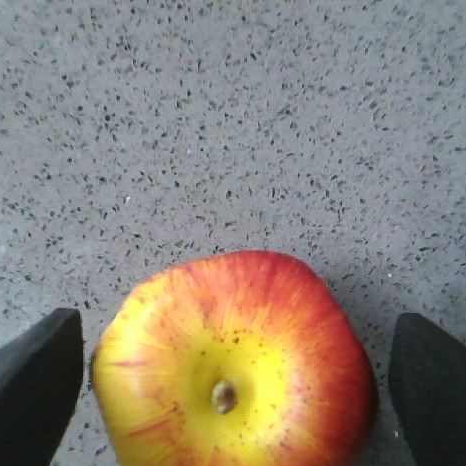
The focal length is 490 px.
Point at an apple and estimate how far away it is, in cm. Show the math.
Location: (232, 370)
Edge pixels: (93, 364), (369, 364)
Size in the image = 369 − 93 = 276 px
True size ≈ 6.1 cm
Depth = focal length × true size / size in the image = 490 × 6.1 / 276 = 10.8 cm
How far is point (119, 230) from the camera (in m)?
0.175
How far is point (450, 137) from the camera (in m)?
0.188
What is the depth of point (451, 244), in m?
0.178
